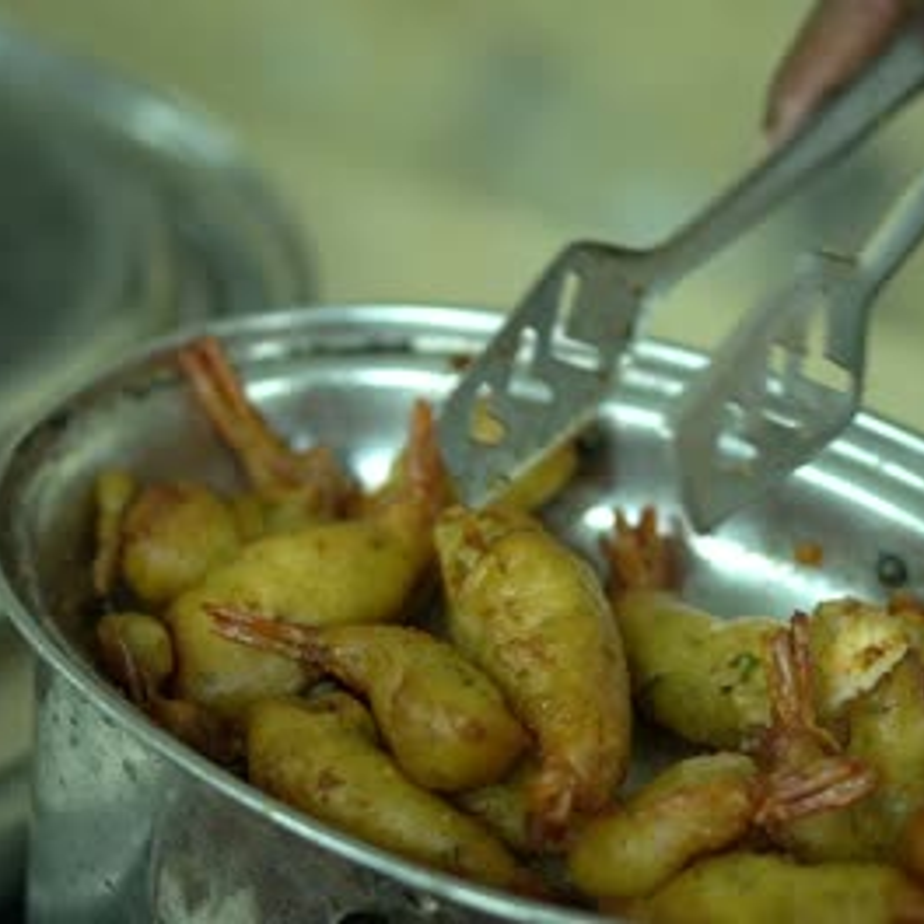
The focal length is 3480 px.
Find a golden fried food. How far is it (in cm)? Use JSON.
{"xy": [544, 656], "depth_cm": 73.0}
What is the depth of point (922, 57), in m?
0.86
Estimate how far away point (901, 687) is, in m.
0.73
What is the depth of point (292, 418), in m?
0.84
